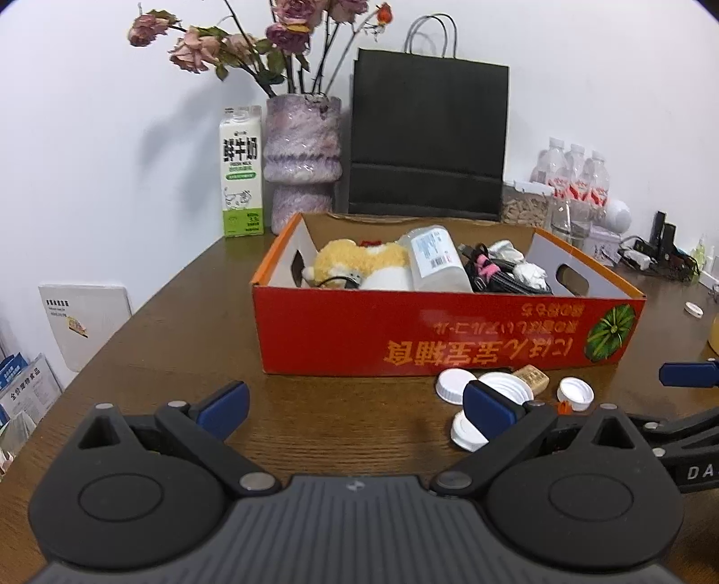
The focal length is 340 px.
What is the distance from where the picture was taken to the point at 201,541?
0.04m

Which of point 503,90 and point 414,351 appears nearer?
point 414,351

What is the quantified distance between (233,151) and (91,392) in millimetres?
447

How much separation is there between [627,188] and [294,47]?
794mm

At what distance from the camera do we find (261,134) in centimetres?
50.4

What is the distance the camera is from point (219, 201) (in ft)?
2.09

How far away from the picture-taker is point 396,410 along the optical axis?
0.692 feet

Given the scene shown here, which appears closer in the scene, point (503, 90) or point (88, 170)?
point (503, 90)

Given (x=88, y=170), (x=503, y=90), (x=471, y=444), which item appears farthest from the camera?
(x=88, y=170)

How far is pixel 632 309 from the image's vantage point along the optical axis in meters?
0.22

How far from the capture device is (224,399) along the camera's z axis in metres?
0.12

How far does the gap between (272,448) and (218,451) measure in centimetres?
12.2

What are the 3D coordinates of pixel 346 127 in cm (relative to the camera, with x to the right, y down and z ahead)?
(-1.9, -31.6, 55.5)

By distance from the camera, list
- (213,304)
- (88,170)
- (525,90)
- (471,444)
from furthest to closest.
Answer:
(88,170) → (525,90) → (213,304) → (471,444)

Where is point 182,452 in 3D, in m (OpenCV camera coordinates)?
(-0.045, 0.040, 0.072)

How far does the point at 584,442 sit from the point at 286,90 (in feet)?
1.94

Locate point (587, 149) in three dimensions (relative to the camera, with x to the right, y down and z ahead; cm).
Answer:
(51.7, -33.8, 56.4)

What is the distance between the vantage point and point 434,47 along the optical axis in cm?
49.8

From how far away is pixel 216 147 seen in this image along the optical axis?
1.931 ft

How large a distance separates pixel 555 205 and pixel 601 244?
0.422 feet

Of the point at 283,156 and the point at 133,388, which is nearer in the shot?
the point at 133,388

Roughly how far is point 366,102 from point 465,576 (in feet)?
1.82

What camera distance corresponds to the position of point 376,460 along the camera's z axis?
0.17 meters
